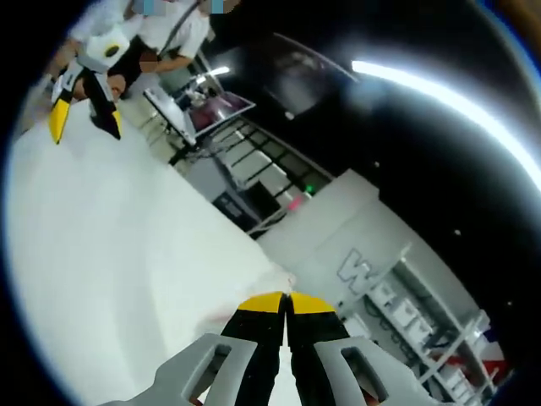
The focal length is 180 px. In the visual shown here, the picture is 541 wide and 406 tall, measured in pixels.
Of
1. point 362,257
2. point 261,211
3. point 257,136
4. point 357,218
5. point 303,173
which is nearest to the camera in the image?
point 362,257

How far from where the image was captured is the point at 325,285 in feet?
8.06

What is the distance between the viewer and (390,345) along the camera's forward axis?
164.3 centimetres

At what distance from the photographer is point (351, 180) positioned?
302.0cm

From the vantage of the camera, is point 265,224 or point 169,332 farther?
point 265,224

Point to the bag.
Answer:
(287,279)

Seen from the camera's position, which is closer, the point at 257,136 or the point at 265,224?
the point at 265,224

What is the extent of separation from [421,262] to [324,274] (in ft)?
5.38

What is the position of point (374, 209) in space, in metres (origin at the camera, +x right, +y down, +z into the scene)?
(1.616, -0.007, 2.821)

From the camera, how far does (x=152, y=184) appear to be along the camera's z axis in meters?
0.37

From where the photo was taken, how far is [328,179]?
4040 mm

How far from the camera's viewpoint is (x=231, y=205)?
2.42m

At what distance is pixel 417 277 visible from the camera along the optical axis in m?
1.55

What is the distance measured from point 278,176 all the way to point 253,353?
4570 millimetres

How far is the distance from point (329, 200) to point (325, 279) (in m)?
1.31

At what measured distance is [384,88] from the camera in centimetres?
156.9

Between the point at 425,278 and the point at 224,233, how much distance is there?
2948 mm

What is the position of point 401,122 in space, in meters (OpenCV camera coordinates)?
(1.536, -1.129, 1.725)
